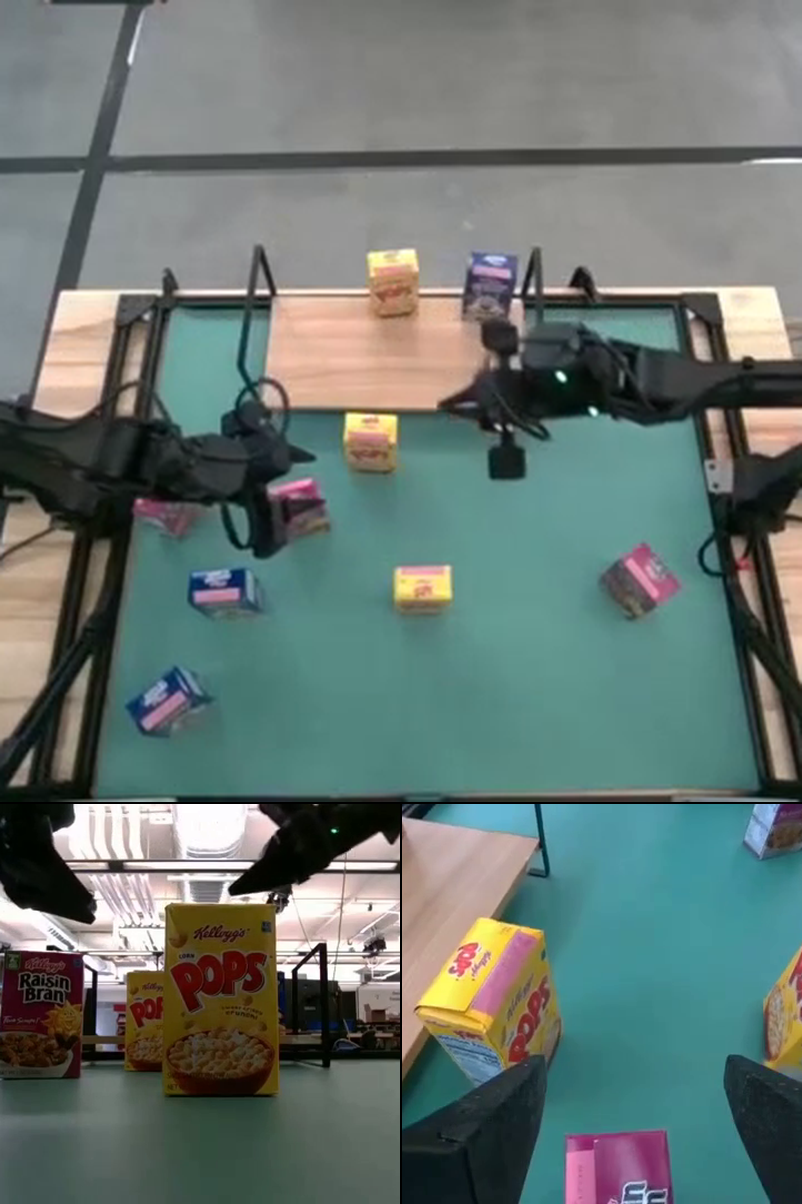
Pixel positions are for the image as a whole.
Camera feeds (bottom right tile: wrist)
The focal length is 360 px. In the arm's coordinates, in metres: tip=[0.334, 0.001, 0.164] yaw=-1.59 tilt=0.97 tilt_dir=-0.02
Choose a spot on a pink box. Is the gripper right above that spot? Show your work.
Pink box: pixel (618, 1169)
Where the gripper would land: (617, 1179)
Gap right in the image ≈ -0.005 m
Gap up in the image ≈ -0.019 m, ignoring height (the point only appears above the landing spot because of the viewpoint)
Image right, in the arm's axes = (cos(yaw), sin(yaw)) = (cos(-1.59), sin(-1.59)) = (-0.019, -1.000)
Image up, in the arm's axes = (-sin(yaw), cos(yaw)) = (1.000, -0.019)
Move = gap right × image right + gap up × image up = -0.005 × (-0.019, -1.000) + (-0.019) × (1.000, -0.019) = (-0.019, 0.005) m
Goal = tip + move = (0.334, 0.001) + (-0.019, 0.005) = (0.315, 0.006) m
Length of the move = √((-0.019)² + 0.005²) = 0.01965 m
Lined up (within 0.02 m)? 0.01965 < 0.02, so yes
